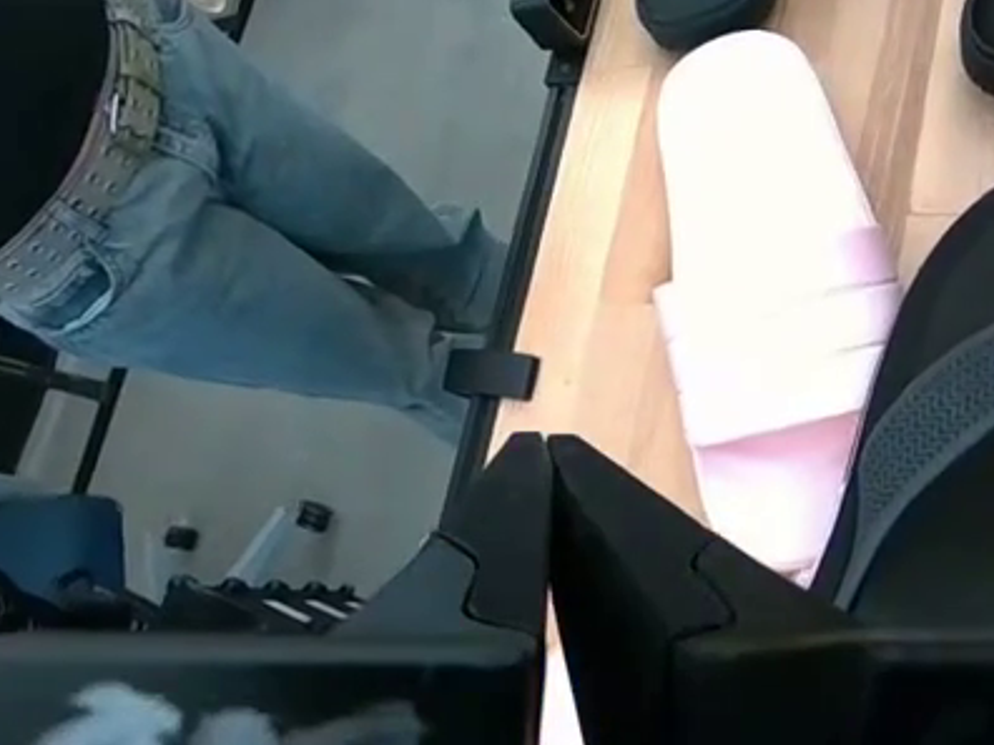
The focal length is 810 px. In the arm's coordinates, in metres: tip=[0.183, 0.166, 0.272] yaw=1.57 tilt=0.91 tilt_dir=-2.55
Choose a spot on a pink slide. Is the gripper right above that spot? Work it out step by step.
Pink slide: pixel (759, 269)
Spot straight below the gripper: (844, 554)
Offset right in the picture ≈ -0.025 m
Offset up in the picture ≈ 0.119 m
Picture right, in the arm's axes = (cos(yaw), sin(yaw)) = (cos(1.57), sin(1.57)) = (0.001, 1.000)
Picture up, in the arm's axes = (-sin(yaw), cos(yaw)) = (-1.000, 0.001)
Move = offset right × picture right + offset up × picture up = -0.025 × (0.001, 1.000) + 0.119 × (-1.000, 0.001) = (-0.119, -0.025) m
Goal = tip + move = (0.183, 0.166) + (-0.119, -0.025) = (0.064, 0.141) m
Distance to move = √((-0.119)² + (-0.025)²) = 0.122 m
Lined up (within 0.02 m)? 0.122 ≥ 0.02, so no
